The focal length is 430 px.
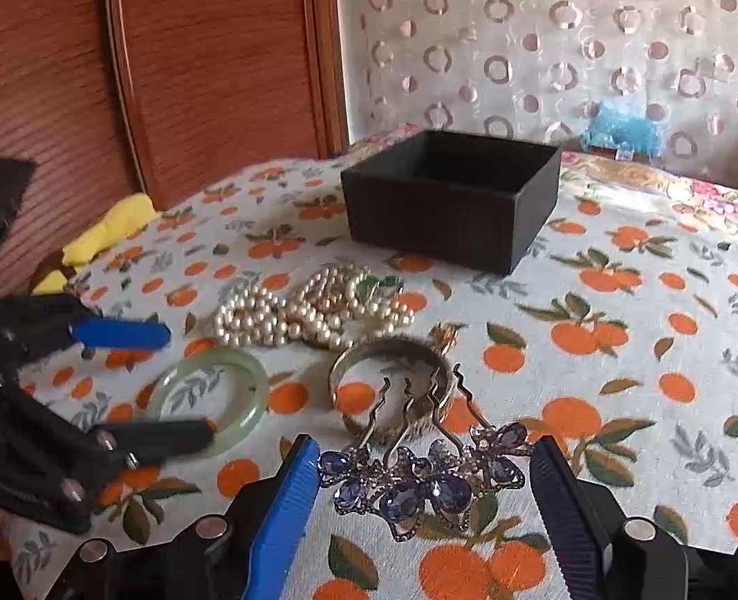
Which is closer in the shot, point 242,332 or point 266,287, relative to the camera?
point 242,332

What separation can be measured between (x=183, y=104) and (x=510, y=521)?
1118 millimetres

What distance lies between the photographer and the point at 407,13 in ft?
6.180

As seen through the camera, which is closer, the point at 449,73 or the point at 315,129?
the point at 315,129

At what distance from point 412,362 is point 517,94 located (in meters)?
2.090

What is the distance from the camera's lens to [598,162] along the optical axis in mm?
1216

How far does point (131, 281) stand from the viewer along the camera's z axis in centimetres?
34.0

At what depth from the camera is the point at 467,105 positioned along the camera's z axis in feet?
6.687

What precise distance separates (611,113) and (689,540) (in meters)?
2.130

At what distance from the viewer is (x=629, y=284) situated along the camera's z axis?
242mm

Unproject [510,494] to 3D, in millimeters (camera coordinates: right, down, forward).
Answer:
(54, 75, 147)

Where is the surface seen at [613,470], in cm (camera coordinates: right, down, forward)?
(10.0, 6.9, 14.5)

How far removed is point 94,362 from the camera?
0.255m

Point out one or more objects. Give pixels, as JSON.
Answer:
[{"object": "blue-jewelled butterfly hair comb", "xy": [425, 478]}]

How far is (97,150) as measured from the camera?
79.0cm

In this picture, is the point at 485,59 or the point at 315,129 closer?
the point at 315,129

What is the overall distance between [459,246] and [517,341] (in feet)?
0.268

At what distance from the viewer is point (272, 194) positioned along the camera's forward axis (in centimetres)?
44.3
